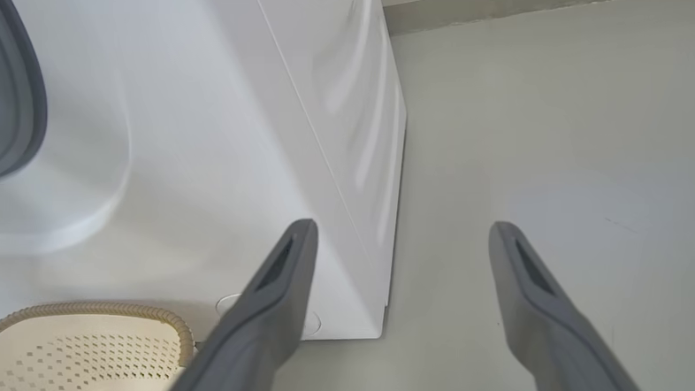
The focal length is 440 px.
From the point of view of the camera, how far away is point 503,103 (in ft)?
2.390

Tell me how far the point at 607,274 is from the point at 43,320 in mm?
619

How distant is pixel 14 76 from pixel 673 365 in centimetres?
57.7

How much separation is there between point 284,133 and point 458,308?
31.4 cm

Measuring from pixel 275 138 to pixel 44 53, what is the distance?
6.02 inches

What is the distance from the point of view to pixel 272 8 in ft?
0.909

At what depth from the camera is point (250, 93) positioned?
255mm

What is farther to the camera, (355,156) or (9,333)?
(9,333)

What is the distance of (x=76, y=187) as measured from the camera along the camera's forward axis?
374 mm

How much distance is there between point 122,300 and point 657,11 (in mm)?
1021

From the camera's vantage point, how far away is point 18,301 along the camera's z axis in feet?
1.717

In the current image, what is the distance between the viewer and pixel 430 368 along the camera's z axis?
45.5 cm

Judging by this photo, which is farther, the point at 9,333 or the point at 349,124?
the point at 9,333

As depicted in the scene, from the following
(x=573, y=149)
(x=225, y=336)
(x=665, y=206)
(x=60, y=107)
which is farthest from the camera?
(x=573, y=149)

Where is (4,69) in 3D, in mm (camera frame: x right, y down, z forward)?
(-222, -82, 289)

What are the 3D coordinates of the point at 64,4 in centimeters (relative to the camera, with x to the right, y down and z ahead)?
(-16.0, -10.8, 24.7)

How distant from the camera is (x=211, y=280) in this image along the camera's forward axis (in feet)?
1.394

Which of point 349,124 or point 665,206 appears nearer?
point 349,124

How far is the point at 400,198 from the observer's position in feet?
2.084

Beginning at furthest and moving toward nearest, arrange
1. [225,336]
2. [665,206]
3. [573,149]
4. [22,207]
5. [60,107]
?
[573,149] > [665,206] > [22,207] > [60,107] > [225,336]

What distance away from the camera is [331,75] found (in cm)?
37.6

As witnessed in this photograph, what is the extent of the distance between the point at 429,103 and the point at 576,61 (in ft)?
0.936

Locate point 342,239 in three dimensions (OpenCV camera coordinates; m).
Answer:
(-0.003, 0.037, 0.376)
